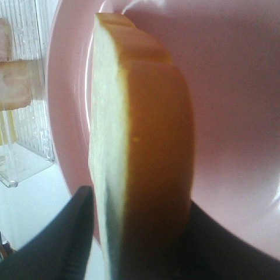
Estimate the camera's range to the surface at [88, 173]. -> 9 inches
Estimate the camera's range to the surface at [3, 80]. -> 10 inches
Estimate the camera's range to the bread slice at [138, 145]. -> 3 inches
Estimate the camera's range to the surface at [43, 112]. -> 11 inches
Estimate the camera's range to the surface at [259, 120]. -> 5 inches
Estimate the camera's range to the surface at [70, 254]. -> 3 inches
